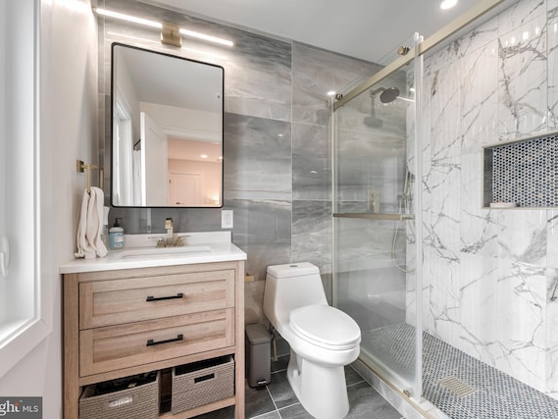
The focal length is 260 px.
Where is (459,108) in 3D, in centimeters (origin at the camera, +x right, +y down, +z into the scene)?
(139, -78, 192)

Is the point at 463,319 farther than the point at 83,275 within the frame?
Yes

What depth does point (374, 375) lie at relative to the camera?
1644 millimetres

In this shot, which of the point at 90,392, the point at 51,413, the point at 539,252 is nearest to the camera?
the point at 51,413

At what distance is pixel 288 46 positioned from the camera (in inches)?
79.9

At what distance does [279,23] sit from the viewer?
1.84 metres

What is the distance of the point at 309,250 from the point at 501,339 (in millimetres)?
1414

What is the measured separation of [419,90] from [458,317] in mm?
1697

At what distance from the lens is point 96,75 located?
1.59 metres

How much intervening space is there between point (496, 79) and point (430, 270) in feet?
4.88

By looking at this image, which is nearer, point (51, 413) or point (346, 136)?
point (51, 413)

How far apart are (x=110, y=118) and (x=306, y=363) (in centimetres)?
187

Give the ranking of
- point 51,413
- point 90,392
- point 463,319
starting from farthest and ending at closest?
point 463,319 > point 90,392 > point 51,413

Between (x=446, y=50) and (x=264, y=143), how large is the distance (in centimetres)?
167

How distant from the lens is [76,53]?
1290 mm

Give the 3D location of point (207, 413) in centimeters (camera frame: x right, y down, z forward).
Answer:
(-40, 114, 144)

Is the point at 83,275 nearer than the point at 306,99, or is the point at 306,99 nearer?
the point at 83,275

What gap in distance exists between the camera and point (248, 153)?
6.26ft

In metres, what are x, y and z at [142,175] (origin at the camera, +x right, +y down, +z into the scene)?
(-0.84, -0.21, 1.62)

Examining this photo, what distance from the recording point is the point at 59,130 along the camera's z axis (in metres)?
1.10

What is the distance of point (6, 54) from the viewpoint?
0.90m

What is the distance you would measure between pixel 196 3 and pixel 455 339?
304 cm

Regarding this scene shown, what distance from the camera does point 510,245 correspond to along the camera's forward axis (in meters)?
1.62
